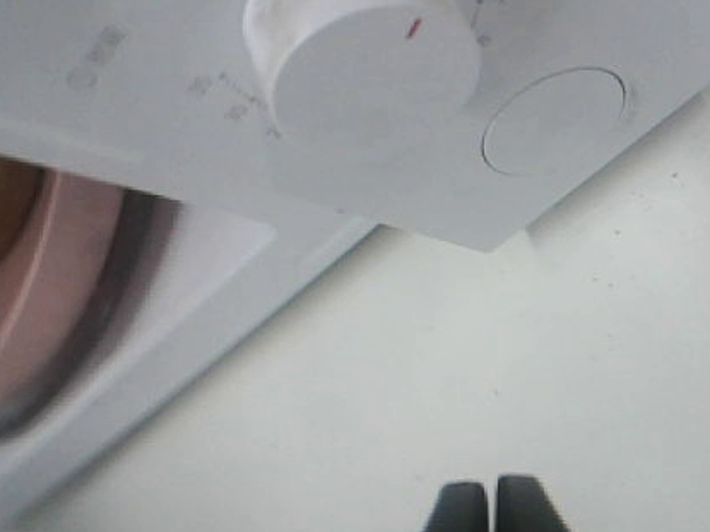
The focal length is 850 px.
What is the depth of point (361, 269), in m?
0.290
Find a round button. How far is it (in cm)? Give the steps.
Position in the image: (556, 120)
Edge pixels: (497, 170), (616, 77)
Span in pixels = √((616 − 497)² + (170 − 77)²) = 151 px
Real span ≈ 3.3 cm
Depth = focal length × real span ÷ span in pixels = 850 × 3.3 ÷ 151 = 18.6 cm
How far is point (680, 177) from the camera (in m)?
0.224
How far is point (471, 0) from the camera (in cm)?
14.9
